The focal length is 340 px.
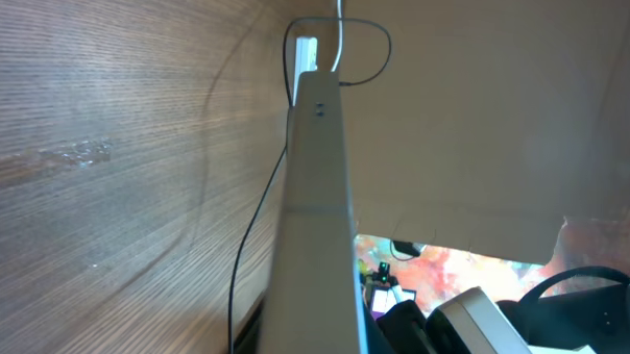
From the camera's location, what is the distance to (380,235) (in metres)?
1.012

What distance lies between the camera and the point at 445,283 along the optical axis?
2.428 metres

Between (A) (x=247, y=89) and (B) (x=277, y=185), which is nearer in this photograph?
(A) (x=247, y=89)

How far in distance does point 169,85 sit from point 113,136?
7.2 centimetres

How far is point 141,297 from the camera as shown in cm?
30.2

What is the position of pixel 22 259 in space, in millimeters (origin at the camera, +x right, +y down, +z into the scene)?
(-170, 48, 197)

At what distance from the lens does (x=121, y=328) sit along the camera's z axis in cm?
28.4

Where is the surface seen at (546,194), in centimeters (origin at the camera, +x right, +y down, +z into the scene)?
(61.1, 4.5, 87.6)

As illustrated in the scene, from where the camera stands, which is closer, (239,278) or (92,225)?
(92,225)

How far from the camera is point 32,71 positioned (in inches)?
7.28

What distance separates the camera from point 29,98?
0.611 feet

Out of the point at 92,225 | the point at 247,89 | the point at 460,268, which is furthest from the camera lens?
the point at 460,268

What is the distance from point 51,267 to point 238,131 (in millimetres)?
248

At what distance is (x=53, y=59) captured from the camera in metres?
0.195

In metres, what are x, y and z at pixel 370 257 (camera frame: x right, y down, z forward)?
(0.408, 0.590, 2.466)

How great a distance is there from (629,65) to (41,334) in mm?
1110

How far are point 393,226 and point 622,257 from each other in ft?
6.855

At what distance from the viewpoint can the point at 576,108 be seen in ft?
2.640

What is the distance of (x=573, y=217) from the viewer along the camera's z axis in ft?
2.886

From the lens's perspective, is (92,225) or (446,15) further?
(446,15)

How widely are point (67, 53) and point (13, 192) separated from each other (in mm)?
85

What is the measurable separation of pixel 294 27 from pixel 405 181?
1.820 ft

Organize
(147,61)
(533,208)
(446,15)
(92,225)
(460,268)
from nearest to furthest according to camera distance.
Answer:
(92,225) → (147,61) → (446,15) → (533,208) → (460,268)
